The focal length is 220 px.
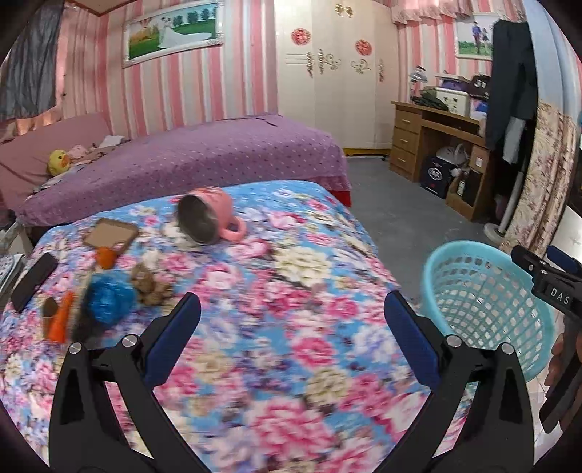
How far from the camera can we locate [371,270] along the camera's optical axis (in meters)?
0.250

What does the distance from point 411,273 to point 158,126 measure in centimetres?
300.6

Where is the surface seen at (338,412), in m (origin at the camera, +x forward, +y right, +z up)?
(0.128, 0.036, -0.138)

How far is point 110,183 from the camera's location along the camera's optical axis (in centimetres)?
77.0

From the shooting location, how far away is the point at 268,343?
7.20 inches

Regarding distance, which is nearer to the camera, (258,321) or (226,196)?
(258,321)

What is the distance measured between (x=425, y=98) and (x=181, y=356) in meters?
2.357

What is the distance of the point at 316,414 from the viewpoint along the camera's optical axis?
0.421ft

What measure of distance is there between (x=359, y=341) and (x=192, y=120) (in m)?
2.933

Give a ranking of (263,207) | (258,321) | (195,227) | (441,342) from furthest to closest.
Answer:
(263,207)
(195,227)
(258,321)
(441,342)

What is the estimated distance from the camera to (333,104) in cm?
214.4

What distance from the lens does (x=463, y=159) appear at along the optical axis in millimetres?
1361

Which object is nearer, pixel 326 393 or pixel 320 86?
pixel 326 393

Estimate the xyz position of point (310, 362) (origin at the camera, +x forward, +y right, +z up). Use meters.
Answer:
(0.164, 0.017, -0.109)

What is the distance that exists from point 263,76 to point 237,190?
2650 millimetres

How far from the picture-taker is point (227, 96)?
2334mm

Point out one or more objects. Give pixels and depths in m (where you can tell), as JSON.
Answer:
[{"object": "purple-covered bed", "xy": [204, 160], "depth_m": 0.872}, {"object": "pink mug", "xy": [207, 218]}, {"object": "blue-and-pink flowered cloth", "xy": [276, 328], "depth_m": 0.197}, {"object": "blue crumpled wrapper", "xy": [107, 302], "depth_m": 0.160}]

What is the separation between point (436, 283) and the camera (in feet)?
0.974
